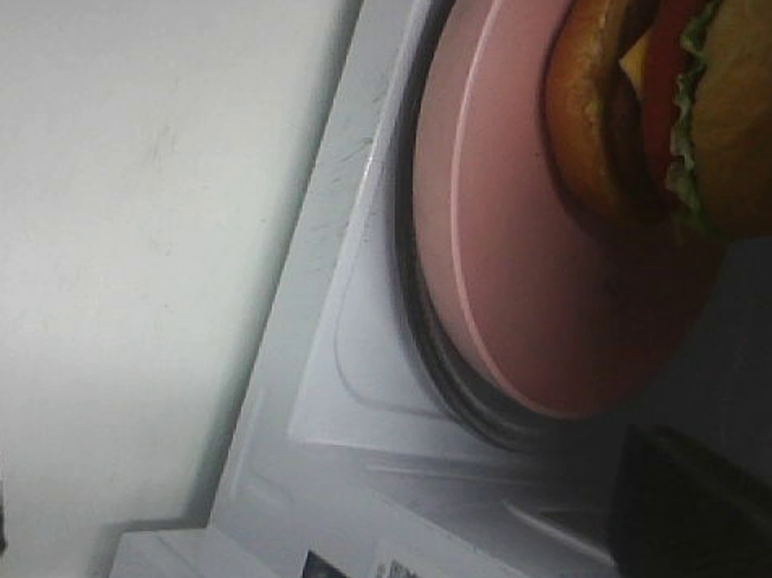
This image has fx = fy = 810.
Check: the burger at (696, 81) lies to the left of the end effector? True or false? False
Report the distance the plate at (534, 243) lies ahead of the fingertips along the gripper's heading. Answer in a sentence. The plate at (534, 243) is 0.209 m ahead.
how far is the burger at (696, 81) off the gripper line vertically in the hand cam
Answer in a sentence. Shift 0.037 m up to line up.
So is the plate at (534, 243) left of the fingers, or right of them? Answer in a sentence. The answer is right.
